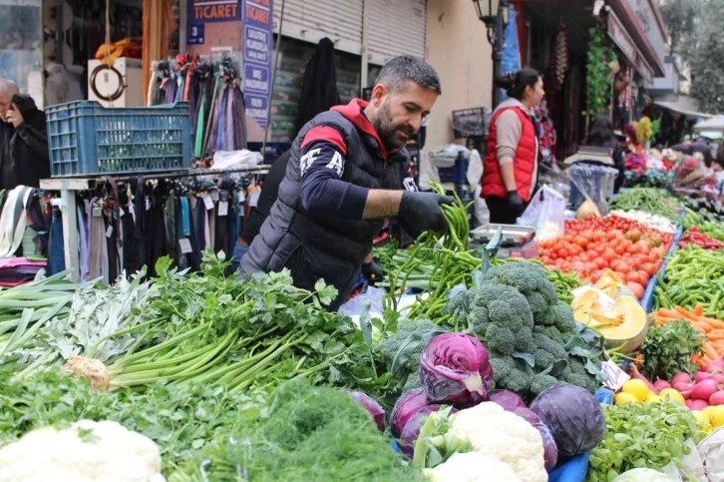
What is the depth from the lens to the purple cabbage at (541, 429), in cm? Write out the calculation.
Edge pixels: (518, 406), (554, 467)
Real size parallel to the image plane ≈ 20.6 cm
Size in pixels = √((554 - 518)² + (467 - 406)²) = 71 px
Focal length ≈ 710 px
Depth = focal length × real size / size in pixels = 710 × 20.6 / 71 = 206.0 cm
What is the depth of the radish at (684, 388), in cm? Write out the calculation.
Edge pixels: (672, 385), (693, 386)
Real size parallel to the image plane ≈ 11.9 cm
Size in pixels = √((693 - 672)² + (386 - 385)²) = 21 px
Depth = focal length × real size / size in pixels = 710 × 11.9 / 21 = 402.3 cm
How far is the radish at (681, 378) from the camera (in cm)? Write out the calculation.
Edge pixels: (670, 381), (691, 378)
Real size parallel to the image plane ≈ 12.3 cm
Size in pixels = √((691 - 670)² + (381 - 378)²) = 21 px
Depth = focal length × real size / size in pixels = 710 × 12.3 / 21 = 415.9 cm
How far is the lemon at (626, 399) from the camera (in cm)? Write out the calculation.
Edge pixels: (615, 403), (638, 399)
Real size parallel to the image plane ≈ 10.2 cm
Size in pixels = √((638 - 615)² + (403 - 399)²) = 23 px
Depth = focal length × real size / size in pixels = 710 × 10.2 / 23 = 314.9 cm
